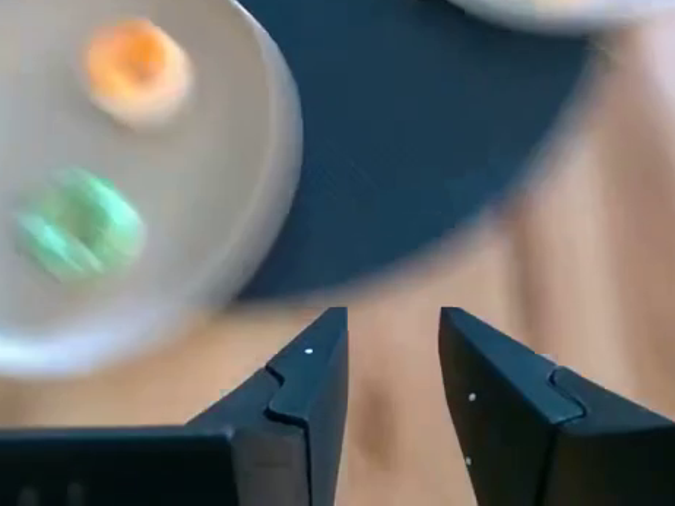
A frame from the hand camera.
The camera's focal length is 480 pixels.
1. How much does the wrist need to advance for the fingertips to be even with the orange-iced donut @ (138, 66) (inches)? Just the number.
5
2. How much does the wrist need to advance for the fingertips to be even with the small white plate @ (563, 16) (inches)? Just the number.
6
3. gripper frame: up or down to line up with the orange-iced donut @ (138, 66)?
up
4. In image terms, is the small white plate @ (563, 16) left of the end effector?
no
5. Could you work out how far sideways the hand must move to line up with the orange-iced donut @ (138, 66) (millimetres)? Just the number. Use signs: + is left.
109
